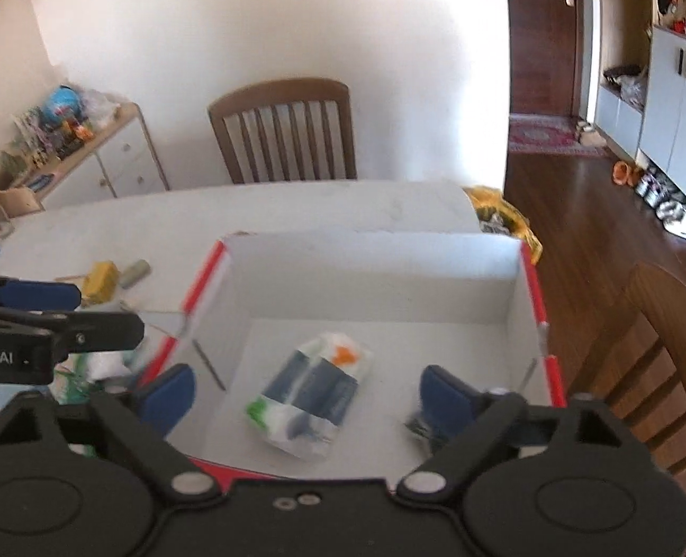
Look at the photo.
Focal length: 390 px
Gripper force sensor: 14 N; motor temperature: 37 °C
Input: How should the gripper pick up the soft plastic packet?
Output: Pinch it gently near the middle and lift slowly so that the wrapping doesn't tear.
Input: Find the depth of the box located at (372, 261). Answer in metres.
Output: 0.358 metres
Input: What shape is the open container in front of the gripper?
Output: Rectangular, with low sides
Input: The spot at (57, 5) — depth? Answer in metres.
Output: 0.894 metres
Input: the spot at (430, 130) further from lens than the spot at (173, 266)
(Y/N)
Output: Y
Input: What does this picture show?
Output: A robot gripper is over an open white box with red edges, which holds a plastic packet and sits on a table in a home with wooden chairs.
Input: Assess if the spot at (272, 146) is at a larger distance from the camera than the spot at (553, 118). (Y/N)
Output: N
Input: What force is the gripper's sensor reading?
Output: 14 N
